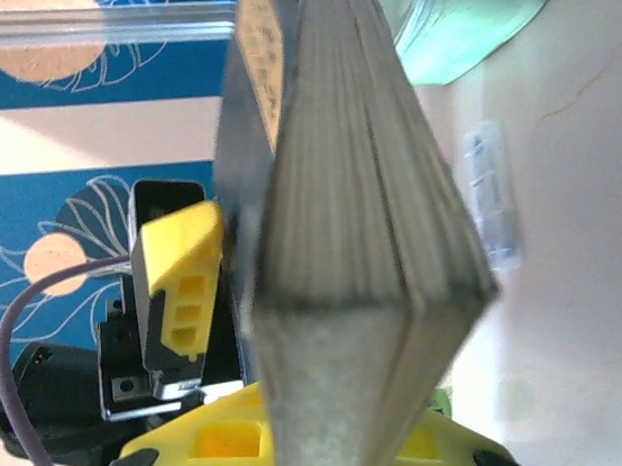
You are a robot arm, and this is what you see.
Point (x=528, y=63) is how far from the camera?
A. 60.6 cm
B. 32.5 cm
B
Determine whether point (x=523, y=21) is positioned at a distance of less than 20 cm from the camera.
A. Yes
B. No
B
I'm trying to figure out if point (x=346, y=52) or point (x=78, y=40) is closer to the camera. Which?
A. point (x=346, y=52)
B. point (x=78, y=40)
A
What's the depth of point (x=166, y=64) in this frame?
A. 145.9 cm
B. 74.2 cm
B
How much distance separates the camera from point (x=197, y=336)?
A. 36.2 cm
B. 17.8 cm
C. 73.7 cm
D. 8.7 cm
B
